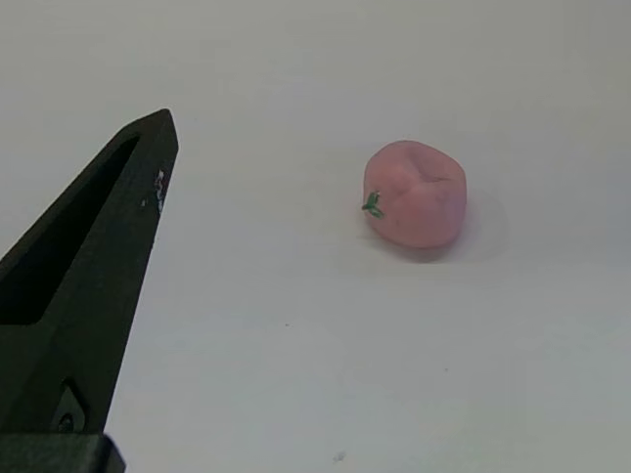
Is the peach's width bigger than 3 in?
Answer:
No
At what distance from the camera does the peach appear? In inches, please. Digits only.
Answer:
12.1
